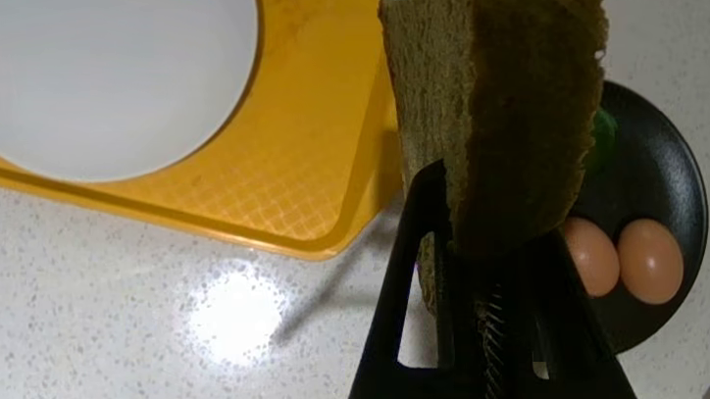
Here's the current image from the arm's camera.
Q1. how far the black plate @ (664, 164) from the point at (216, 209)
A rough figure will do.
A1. About 315mm.

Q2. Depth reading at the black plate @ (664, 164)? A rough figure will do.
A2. About 435mm.

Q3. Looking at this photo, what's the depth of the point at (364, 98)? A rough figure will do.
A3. About 441mm.

